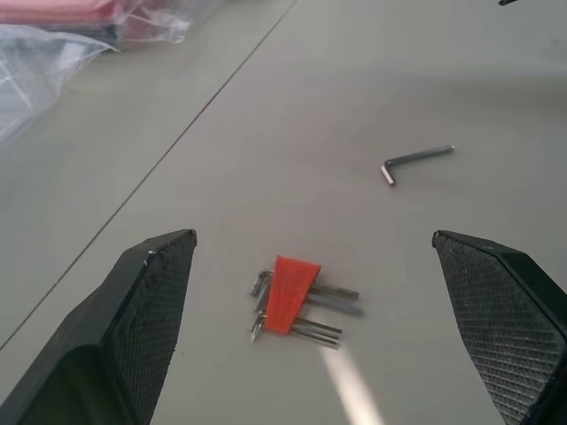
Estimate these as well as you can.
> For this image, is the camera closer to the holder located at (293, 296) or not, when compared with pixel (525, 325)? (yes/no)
No
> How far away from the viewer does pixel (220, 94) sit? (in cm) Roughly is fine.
Somewhere near 38 cm.
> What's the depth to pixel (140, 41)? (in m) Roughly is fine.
Approximately 0.43 m.
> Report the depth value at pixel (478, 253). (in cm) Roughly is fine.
Looks like 8 cm.
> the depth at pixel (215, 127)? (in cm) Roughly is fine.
34 cm from the camera.
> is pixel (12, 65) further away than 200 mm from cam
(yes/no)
Yes
